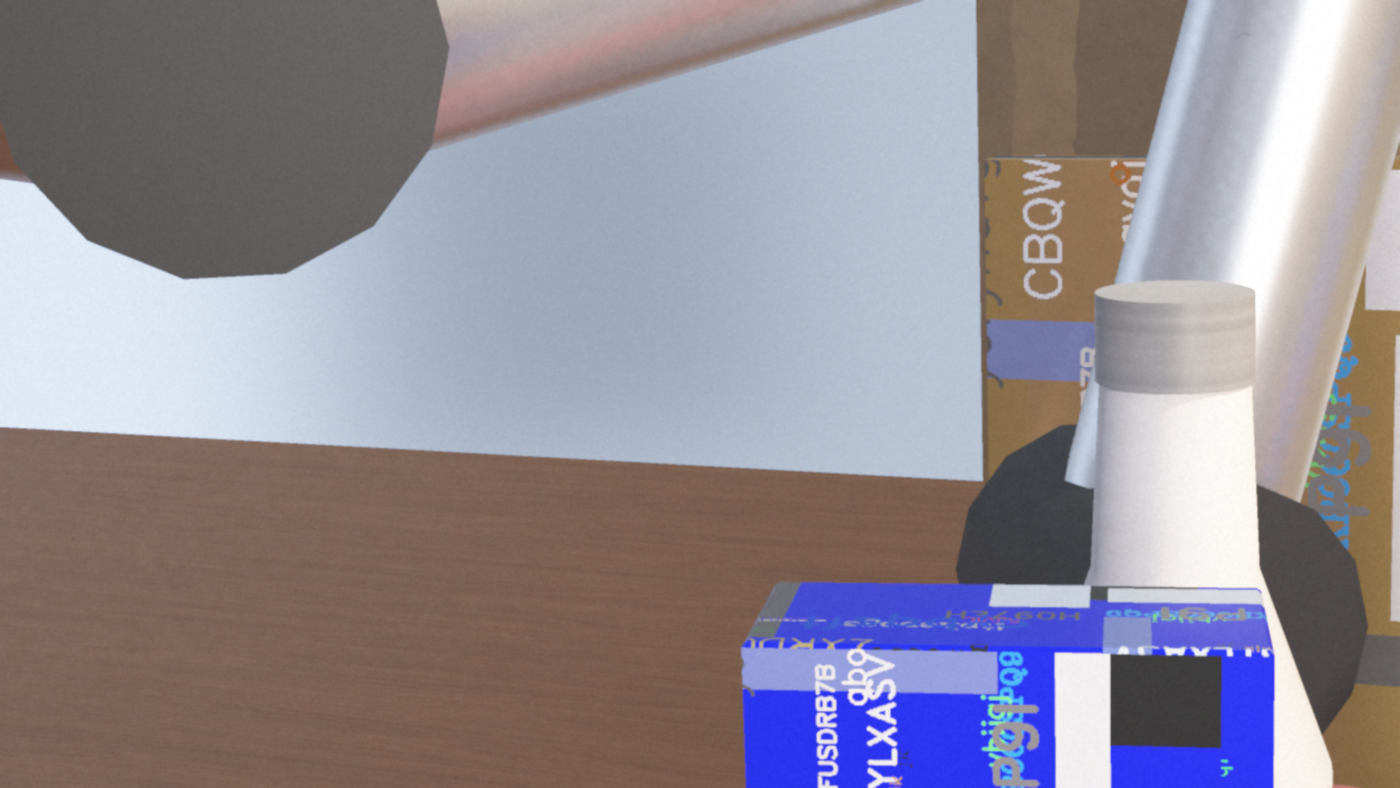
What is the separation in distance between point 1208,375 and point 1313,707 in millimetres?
213

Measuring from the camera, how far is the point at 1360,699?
1.029 m

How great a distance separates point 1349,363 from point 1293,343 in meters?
0.411

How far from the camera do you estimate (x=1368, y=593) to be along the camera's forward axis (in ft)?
3.345

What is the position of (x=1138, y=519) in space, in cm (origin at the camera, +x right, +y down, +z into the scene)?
(8.2, 2.3, 44.1)

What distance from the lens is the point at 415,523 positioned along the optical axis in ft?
16.758

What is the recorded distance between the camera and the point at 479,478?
18.144ft

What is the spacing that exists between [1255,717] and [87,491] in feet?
17.684

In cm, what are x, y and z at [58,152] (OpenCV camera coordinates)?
(-11.5, -4.3, 42.3)

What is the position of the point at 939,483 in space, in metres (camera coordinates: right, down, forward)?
(0.539, 0.202, 5.306)

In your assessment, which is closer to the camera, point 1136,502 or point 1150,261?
point 1136,502

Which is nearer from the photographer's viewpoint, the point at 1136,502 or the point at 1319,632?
the point at 1136,502

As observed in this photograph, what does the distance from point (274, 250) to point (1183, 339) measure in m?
0.168

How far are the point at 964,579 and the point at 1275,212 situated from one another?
143mm

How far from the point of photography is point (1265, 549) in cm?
60.6

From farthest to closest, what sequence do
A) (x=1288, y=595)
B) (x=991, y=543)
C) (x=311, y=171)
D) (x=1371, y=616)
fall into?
(x=1371, y=616)
(x=991, y=543)
(x=1288, y=595)
(x=311, y=171)

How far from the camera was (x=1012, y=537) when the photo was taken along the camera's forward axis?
0.647 metres

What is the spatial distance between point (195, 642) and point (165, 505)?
3.823 feet

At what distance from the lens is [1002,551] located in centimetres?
65.2

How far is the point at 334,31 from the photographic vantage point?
0.430m

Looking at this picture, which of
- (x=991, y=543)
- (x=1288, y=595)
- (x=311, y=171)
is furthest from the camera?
(x=991, y=543)

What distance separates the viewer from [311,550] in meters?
4.904
